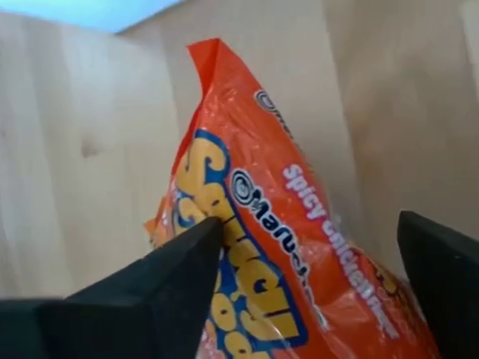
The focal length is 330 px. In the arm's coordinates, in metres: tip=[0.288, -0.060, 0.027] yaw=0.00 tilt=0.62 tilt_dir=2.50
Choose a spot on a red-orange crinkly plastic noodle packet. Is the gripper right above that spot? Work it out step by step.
Red-orange crinkly plastic noodle packet: pixel (284, 248)
Going straight down, the gripper lands at: (303, 232)
Error right in the image ≈ 0.002 m
Error up in the image ≈ -0.002 m
Image right, in the arm's axes = (cos(yaw), sin(yaw)) = (cos(0.00), sin(0.00)) = (1.000, 0.000)
Image up, in the arm's axes = (-sin(yaw), cos(yaw)) = (0.000, 1.000)
Move = error right × image right + error up × image up = 0.002 × (1.000, 0.000) + (-0.002) × (0.000, 1.000) = (0.002, -0.002) m
Goal = tip + move = (0.288, -0.060) + (0.002, -0.002) = (0.290, -0.062) m
Distance to move = √(0.002² + (-0.002)²) = 0.003 m
Lined up (within 0.02 m)? 0.003 < 0.02, so yes
